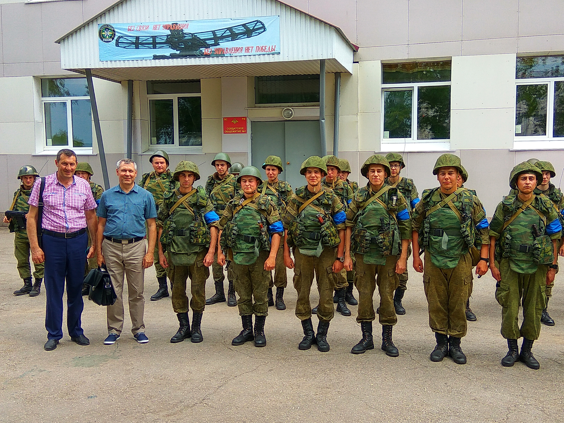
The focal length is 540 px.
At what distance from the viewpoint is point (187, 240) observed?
5.49 metres

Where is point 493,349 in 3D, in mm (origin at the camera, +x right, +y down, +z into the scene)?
(2053, 1342, 5157)

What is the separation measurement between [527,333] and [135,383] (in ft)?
11.0

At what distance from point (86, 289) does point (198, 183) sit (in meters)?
6.31

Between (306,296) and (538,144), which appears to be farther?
(538,144)

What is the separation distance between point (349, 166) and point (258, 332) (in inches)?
116

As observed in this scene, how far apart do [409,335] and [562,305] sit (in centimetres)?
259

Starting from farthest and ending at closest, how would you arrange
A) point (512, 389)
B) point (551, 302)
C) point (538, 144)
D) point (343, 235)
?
point (538, 144) > point (551, 302) > point (343, 235) > point (512, 389)

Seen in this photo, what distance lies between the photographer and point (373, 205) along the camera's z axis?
198 inches

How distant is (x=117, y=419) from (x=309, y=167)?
2780 mm

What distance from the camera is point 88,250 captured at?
6027 millimetres

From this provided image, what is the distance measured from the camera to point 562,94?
11.6 m

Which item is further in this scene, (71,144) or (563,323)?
(71,144)

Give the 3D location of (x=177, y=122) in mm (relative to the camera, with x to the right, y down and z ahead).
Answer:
(-2673, -2264, 14012)

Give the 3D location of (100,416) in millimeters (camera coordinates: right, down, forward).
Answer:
(-1289, 1456, 3885)

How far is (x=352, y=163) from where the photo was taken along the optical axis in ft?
41.2

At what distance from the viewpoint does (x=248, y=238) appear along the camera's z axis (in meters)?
5.25

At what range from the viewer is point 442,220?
476 centimetres

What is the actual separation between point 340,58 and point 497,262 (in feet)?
24.1

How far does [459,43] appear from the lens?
464 inches

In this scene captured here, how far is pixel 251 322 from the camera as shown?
18.4 ft

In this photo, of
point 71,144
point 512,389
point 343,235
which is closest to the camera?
point 512,389

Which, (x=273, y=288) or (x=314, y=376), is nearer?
(x=314, y=376)
